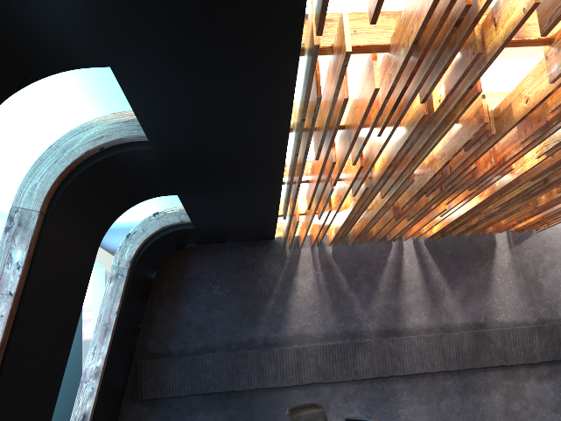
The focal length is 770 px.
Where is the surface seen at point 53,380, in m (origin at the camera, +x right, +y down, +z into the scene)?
(-1.67, 1.24, 6.00)

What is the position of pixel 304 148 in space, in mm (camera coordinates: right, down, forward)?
(154, -404, 4969)

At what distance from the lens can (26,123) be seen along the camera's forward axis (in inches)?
239

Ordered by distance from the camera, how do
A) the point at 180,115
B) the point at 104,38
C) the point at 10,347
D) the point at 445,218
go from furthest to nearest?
the point at 445,218 > the point at 10,347 > the point at 180,115 > the point at 104,38

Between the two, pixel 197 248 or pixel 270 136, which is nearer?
pixel 270 136

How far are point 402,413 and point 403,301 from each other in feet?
4.36

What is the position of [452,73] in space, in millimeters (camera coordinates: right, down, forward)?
(871, -693, 3787)

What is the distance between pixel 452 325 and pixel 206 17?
739cm

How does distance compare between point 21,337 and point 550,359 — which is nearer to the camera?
point 21,337

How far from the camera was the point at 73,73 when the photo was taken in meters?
5.06

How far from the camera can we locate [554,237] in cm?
992

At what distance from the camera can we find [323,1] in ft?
8.94

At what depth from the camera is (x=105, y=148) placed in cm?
501

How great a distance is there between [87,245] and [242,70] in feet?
9.37

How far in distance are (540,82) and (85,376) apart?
555cm

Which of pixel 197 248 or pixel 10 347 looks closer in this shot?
pixel 10 347

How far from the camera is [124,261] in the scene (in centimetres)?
809

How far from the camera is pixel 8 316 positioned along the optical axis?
472cm

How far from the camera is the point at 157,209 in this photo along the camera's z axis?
32.6ft

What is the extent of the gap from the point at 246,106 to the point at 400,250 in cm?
594

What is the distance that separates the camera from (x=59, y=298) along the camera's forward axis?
222 inches

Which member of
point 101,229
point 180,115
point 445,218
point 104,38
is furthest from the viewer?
point 445,218

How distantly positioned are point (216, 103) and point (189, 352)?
19.3 feet
